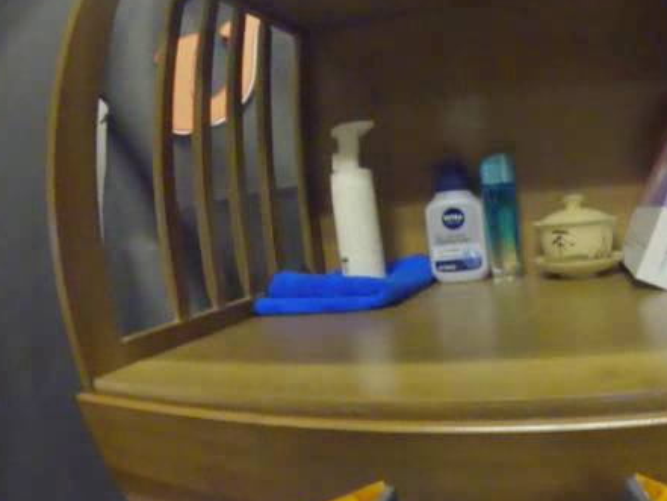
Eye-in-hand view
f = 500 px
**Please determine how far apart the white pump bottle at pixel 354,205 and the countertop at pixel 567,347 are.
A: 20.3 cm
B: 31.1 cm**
B: 31.1 cm

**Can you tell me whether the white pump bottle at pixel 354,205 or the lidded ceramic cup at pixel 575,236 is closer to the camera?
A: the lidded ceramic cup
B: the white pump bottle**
A: the lidded ceramic cup

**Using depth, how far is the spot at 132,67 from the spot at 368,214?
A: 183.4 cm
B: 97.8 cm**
B: 97.8 cm

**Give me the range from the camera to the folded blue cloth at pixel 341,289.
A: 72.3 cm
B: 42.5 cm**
B: 42.5 cm

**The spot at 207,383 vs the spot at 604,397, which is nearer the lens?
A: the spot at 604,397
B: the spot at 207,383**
A: the spot at 604,397

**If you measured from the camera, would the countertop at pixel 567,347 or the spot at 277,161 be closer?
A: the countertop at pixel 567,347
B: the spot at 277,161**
A: the countertop at pixel 567,347

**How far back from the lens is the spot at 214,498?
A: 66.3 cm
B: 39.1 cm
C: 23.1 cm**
C: 23.1 cm

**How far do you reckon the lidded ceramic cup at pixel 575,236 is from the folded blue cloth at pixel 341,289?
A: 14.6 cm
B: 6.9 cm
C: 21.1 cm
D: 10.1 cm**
C: 21.1 cm

